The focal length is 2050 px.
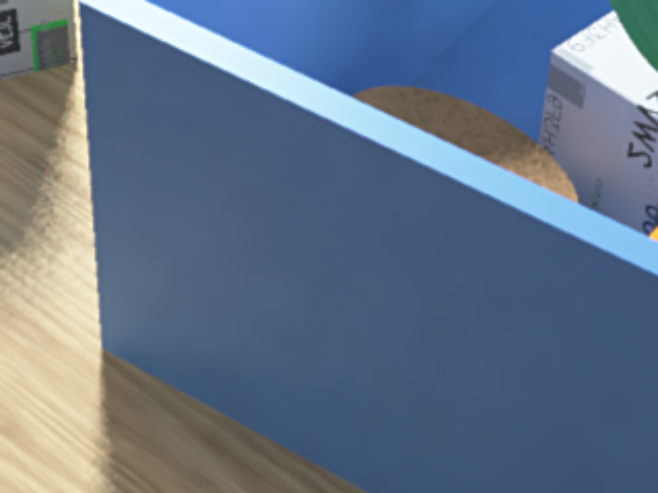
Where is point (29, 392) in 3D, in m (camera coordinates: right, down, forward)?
(-0.114, 0.056, 0.789)

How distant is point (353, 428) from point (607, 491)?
0.11 metres

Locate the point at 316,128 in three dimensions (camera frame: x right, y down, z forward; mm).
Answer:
(-4, -37, 656)

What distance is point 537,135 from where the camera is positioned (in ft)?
2.96

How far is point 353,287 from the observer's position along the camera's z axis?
0.69 m

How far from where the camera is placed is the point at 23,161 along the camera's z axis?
88.2cm

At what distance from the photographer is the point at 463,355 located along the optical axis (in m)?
0.68

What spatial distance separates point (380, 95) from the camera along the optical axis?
83.6 centimetres

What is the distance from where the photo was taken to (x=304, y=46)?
817 millimetres

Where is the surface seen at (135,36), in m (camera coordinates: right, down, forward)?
(-0.064, -0.069, 0.682)

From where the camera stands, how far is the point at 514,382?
673 mm

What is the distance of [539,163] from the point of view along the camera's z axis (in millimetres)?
839

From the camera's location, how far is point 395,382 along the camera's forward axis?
0.71 metres
